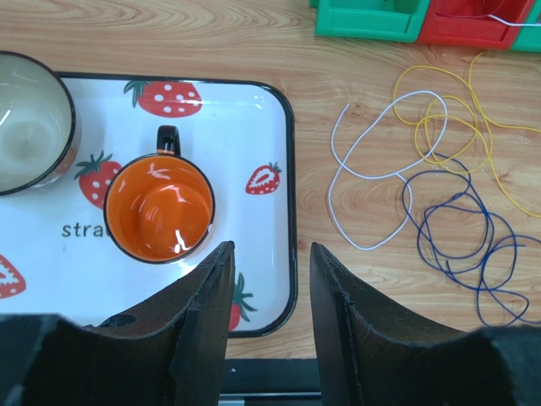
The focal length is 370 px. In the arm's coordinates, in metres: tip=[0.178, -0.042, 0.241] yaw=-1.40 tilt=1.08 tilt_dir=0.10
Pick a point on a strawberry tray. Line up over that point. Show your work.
Strawberry tray: pixel (255, 136)
Going straight down, the gripper lands at: (245, 269)
Offset right in the image ~ 0.008 m
Offset up in the image ~ 0.144 m
Image right, in the arm's axes = (cos(yaw), sin(yaw)) = (cos(-1.40), sin(-1.40)) = (0.170, -0.985)
Image up, in the arm's axes = (-sin(yaw), cos(yaw)) = (0.985, 0.170)
Move = offset right * image right + offset up * image up = 0.008 * (0.170, -0.985) + 0.144 * (0.985, 0.170) = (0.143, 0.017) m
Target = tip + move = (0.178, -0.042) + (0.143, 0.017) = (0.321, -0.025) m
Distance to move = sqrt(0.143**2 + 0.017**2) = 0.144 m
Lined up already (within 0.02 m)? 0.144 >= 0.02, so no
